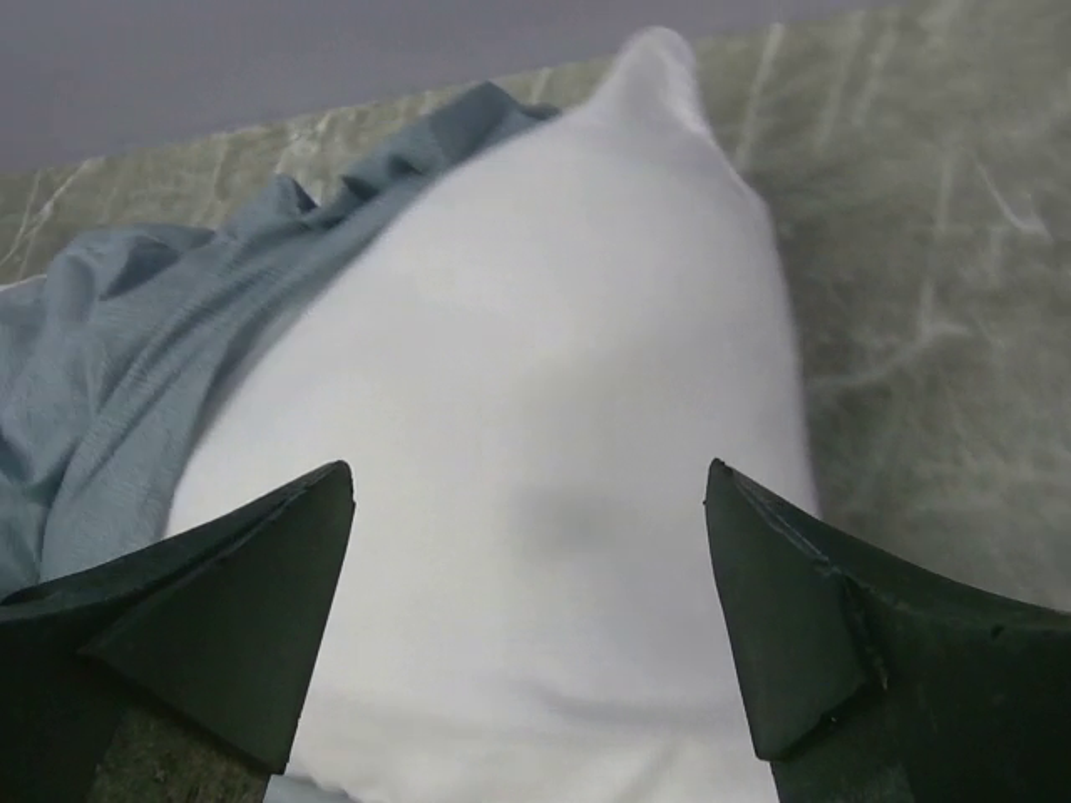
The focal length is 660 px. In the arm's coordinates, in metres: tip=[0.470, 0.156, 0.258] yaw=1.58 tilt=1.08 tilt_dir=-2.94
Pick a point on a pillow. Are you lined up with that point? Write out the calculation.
Pillow: at (553, 335)
Going straight down, the gripper lands at: (603, 488)
Error right in the image ≈ -0.017 m
Error up in the image ≈ 0.051 m
Image right, in the arm's axes = (cos(yaw), sin(yaw)) = (cos(1.58), sin(1.58)) = (-0.009, 1.000)
Image up, in the arm's axes = (-sin(yaw), cos(yaw)) = (-1.000, -0.009)
Move = error right × image right + error up × image up = -0.017 × (-0.009, 1.000) + 0.051 × (-1.000, -0.009) = (-0.051, -0.017) m
Target = tip + move = (0.470, 0.156) + (-0.051, -0.017) = (0.419, 0.139) m
Distance to move = √((-0.051)² + (-0.017)²) = 0.054 m
Lined up (within 0.02 m)? 0.054 ≥ 0.02, so no
